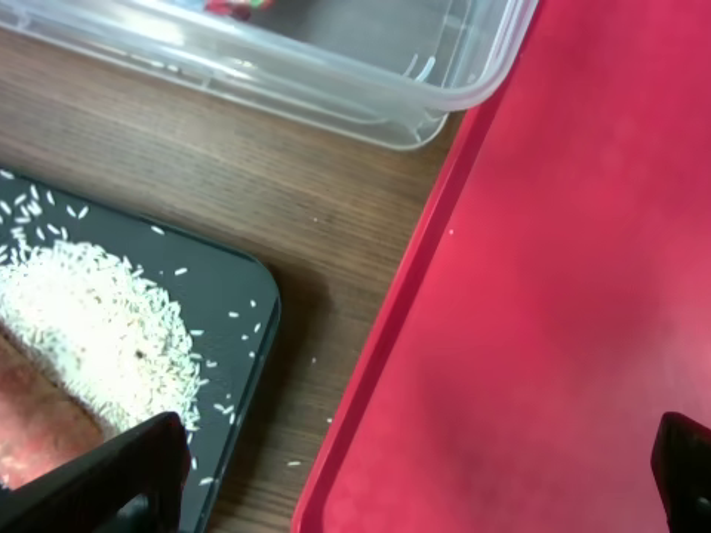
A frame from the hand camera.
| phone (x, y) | not in view |
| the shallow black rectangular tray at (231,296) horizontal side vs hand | left |
